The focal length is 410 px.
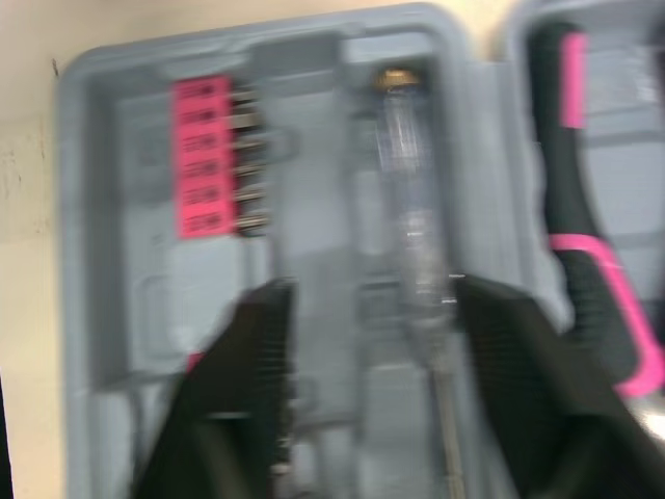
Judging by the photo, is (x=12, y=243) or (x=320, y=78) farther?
(x=12, y=243)

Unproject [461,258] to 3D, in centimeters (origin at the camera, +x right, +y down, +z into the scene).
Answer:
(3.4, 0.2, 10.8)

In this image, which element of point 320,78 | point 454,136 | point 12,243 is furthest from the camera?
point 12,243

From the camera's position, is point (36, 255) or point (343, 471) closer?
point (343, 471)

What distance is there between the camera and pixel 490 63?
0.110 meters

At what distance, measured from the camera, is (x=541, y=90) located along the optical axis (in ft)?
0.362

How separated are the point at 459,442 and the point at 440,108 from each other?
92 millimetres

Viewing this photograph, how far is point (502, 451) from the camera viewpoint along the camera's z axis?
77 mm

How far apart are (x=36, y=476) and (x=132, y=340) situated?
0.066m

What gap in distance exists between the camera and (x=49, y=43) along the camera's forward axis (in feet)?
0.499

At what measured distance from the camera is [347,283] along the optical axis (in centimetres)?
12.5

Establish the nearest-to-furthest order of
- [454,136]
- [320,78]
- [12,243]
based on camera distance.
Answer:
[454,136]
[320,78]
[12,243]

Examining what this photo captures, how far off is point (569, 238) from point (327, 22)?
0.286 ft

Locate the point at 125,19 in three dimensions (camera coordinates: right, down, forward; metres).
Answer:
(-0.078, -0.087, 0.150)

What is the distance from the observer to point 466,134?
10.7 centimetres

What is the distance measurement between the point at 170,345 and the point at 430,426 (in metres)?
0.083

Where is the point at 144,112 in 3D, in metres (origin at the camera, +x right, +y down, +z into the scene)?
(-0.064, -0.047, 0.135)

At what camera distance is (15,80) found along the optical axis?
15.2cm

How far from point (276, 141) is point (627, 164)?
10.4 centimetres

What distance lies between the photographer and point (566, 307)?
0.344 feet

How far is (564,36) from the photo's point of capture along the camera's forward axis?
0.109m

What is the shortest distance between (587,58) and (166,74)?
12.7 cm
